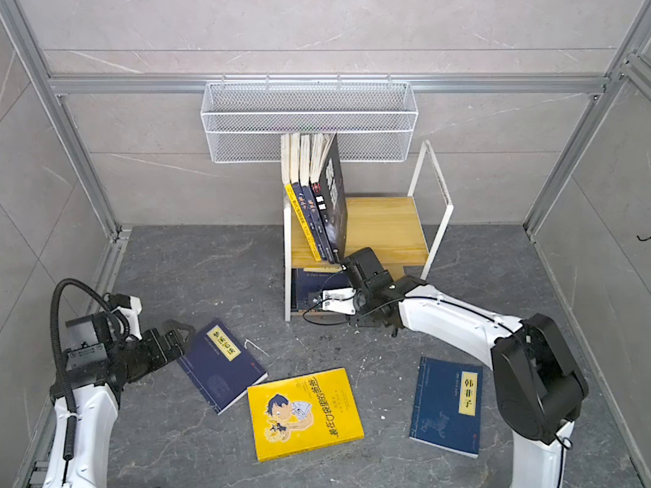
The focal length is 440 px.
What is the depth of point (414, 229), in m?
0.95
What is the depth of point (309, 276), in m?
1.03
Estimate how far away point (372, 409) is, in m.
0.90
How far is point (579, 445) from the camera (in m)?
0.86
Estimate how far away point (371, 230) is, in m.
0.94
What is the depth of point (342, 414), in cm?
88.0
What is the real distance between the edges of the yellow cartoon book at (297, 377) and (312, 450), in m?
0.14
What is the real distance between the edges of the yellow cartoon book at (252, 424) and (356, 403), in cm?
21.4
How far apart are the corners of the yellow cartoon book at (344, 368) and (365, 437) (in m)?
0.14
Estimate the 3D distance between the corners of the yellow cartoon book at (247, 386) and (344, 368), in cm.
20.8
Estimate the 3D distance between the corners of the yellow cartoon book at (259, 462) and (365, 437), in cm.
21.1
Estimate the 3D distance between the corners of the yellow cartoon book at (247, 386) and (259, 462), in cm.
14.9
